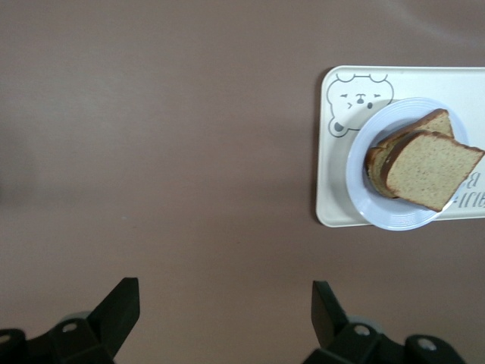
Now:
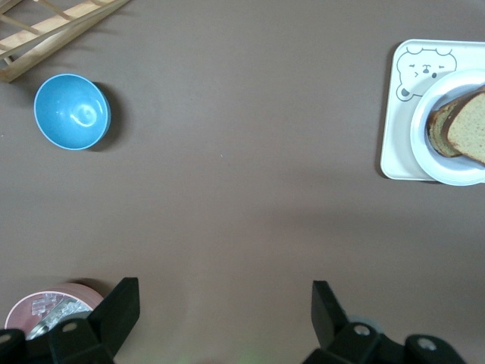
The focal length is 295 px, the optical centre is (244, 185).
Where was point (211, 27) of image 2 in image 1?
[86, 57]
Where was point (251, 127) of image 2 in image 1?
[155, 180]
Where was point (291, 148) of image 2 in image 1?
[208, 201]
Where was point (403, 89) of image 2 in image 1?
[336, 124]
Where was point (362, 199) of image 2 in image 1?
[298, 251]
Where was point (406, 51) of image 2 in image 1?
[336, 78]
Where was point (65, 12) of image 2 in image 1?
out of view
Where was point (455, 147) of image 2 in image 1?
[396, 193]
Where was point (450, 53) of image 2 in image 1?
[385, 79]
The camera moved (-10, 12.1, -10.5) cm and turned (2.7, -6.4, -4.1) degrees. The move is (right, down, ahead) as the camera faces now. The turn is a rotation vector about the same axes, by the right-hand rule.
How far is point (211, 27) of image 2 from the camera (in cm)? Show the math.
In image 1: (86, 57)
Lens distortion: small
With the camera's turn undone = (86, 57) rotated by (-2.7, 6.4, 4.1) degrees = (137, 70)
Disparity in x = 137 - 211 = -74 px
Pixels from centre = 137 - 244 = -107 px
Depth = (focal length * move right - pixels from centre * move ahead) / disparity = (295 * (-10) - (-107) * (-10.5)) / (-74) = (-2950 - 1123.5) / (-74) = -4073.5 / (-74) = 55.0 cm
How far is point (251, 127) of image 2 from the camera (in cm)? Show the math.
In image 1: (155, 180)
Lens distortion: small
With the camera's turn undone = (155, 180) rotated by (-2.7, 6.4, 4.1) degrees = (190, 189)
Disparity in y = 189 - 127 = 62 px
Pixels from centre = 189 - 185 = 4 px
Depth = (focal length * move down - pixels from centre * move ahead) / disparity = (295 * 12.1 - 4 * (-10.5)) / 62 = (3569.5 - (-42)) / 62 = 3611.5 / 62 = 58.2 cm
